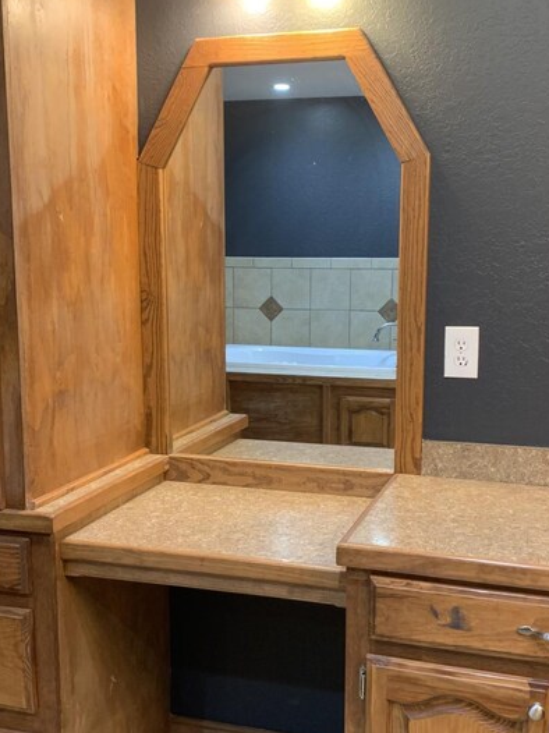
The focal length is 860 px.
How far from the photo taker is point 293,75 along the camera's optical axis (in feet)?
6.66

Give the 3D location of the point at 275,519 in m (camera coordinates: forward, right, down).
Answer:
(1.93, 0.00, 0.35)

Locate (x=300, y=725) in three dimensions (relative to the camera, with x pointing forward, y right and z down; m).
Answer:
(2.27, 0.07, 0.96)

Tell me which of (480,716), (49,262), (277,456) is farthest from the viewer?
(277,456)

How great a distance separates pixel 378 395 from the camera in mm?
2081

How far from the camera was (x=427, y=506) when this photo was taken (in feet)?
5.88

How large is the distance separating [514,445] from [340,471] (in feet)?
1.37

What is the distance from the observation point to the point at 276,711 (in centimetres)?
228

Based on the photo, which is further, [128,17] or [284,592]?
[128,17]

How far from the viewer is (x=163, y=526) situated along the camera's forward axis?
6.20 feet

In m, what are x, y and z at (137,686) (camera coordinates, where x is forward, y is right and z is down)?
(2.16, -0.35, 0.81)

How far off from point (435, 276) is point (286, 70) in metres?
0.60

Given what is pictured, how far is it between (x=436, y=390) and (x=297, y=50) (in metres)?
0.86

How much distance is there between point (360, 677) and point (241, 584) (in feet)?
0.96

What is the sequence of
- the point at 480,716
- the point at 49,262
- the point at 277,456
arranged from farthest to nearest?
1. the point at 277,456
2. the point at 49,262
3. the point at 480,716

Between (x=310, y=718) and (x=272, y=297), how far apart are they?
1118mm

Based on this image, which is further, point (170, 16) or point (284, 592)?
point (170, 16)

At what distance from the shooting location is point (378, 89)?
195 centimetres

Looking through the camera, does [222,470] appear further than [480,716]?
Yes

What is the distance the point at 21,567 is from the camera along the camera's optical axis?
1793mm

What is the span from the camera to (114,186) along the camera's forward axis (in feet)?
6.75

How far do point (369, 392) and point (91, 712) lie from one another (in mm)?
986

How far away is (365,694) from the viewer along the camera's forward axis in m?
1.58
